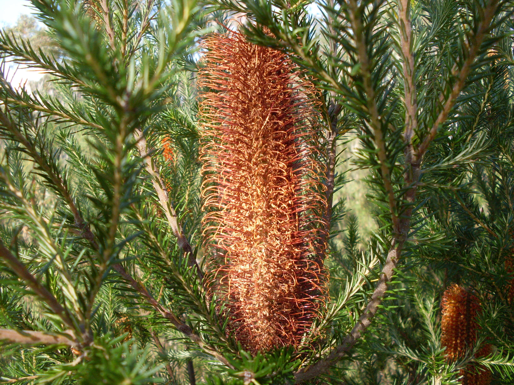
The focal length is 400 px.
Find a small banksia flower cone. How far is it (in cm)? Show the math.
Position in the image: (260, 191)
Edge pixels: (239, 35), (275, 345)
Apparent size = sqrt((275 - 239)^2 + (345 - 35)^2) = 312 px
Actual size ≈ 16.5 cm
Depth = focal length * actual size / apparent size = 400 * 16.5 / 312 = 21.2 cm
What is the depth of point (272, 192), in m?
0.204
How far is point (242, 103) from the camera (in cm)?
20.6
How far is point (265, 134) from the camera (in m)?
0.204
